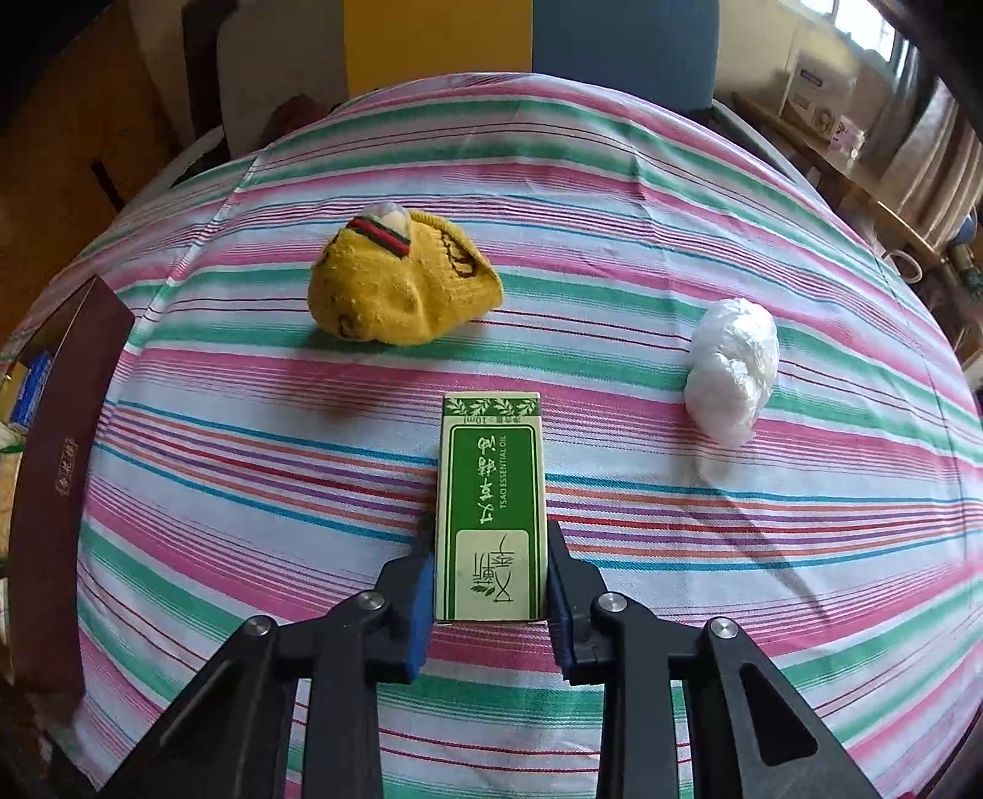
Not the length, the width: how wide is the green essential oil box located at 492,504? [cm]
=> 3.0 cm
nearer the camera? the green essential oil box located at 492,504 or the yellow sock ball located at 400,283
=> The green essential oil box
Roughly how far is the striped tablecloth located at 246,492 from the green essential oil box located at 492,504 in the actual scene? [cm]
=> 10.6 cm
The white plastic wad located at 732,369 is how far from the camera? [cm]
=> 12.0 cm
